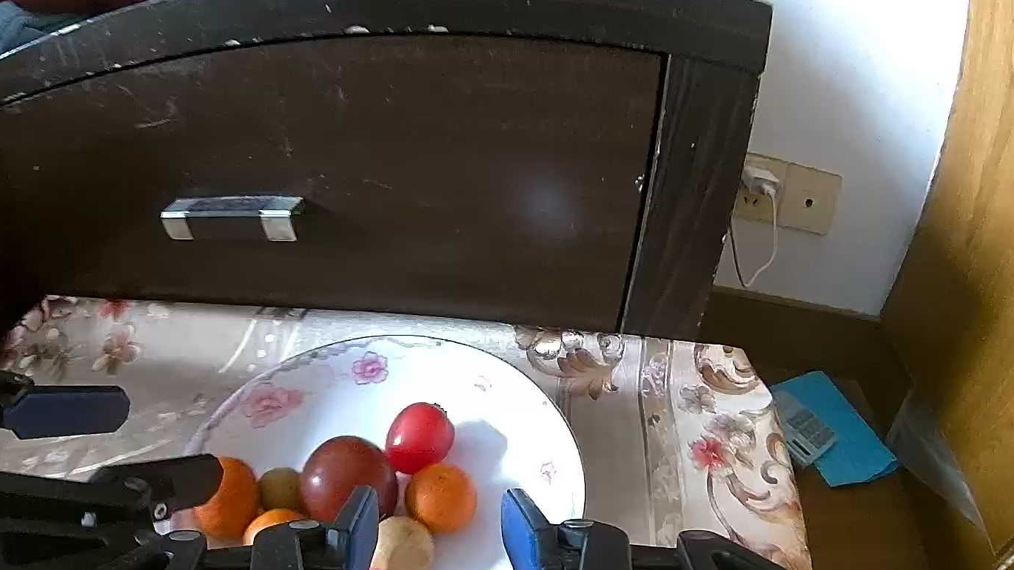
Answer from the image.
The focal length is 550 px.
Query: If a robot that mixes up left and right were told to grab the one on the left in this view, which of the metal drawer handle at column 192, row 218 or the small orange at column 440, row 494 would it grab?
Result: the small orange
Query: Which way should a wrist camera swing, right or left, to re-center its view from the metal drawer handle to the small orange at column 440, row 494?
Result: right
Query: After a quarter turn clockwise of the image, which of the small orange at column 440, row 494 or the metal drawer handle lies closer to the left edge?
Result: the small orange
